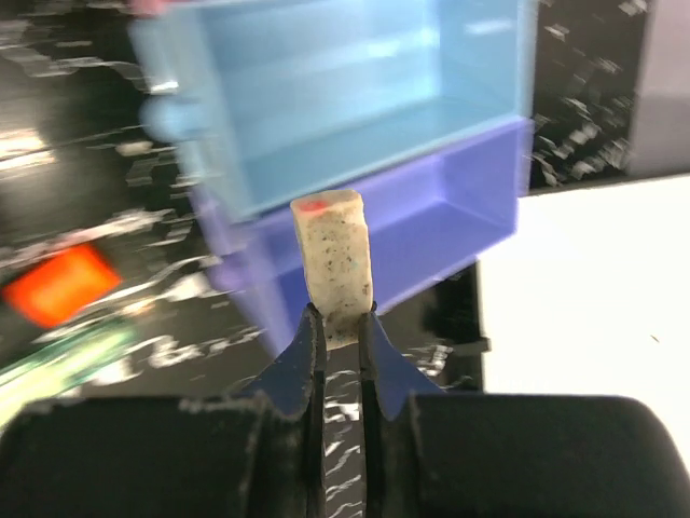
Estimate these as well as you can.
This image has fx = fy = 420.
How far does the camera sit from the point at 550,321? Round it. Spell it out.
Thirty-five centimetres.

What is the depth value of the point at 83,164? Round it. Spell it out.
Nineteen centimetres.

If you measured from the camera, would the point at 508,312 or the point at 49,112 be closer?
The point at 49,112.

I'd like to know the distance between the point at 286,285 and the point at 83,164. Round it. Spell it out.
Twelve centimetres.

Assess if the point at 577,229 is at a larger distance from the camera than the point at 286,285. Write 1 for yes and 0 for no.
1

